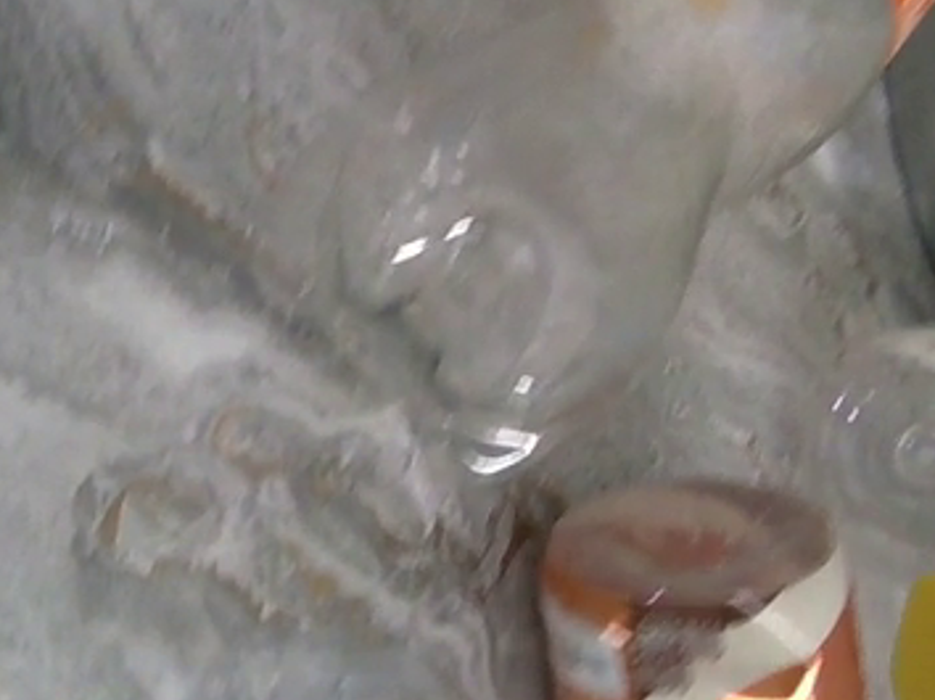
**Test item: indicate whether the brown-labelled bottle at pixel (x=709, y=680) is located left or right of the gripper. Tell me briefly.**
For alignment with the brown-labelled bottle at pixel (x=709, y=680), the direction of travel is right.

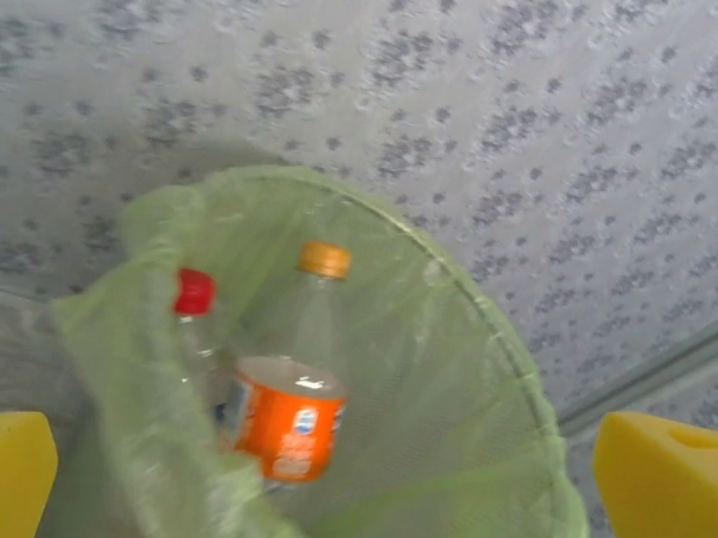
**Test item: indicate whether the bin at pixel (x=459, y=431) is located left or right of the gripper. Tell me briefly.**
For alignment with the bin at pixel (x=459, y=431), the direction of travel is right.

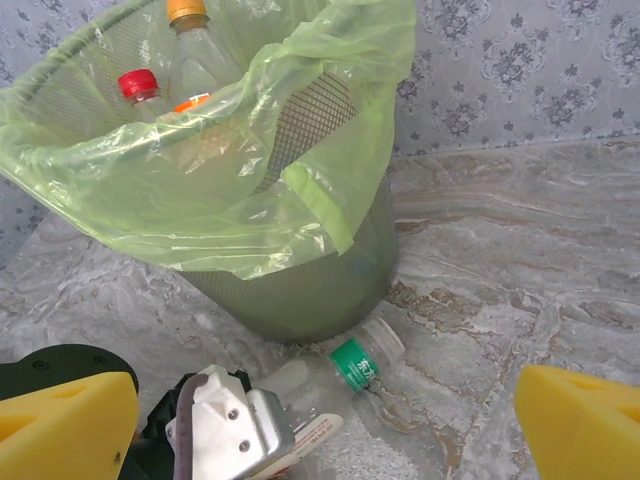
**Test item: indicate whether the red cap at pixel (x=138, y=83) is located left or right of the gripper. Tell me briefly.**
For alignment with the red cap at pixel (x=138, y=83), the direction of travel is left.

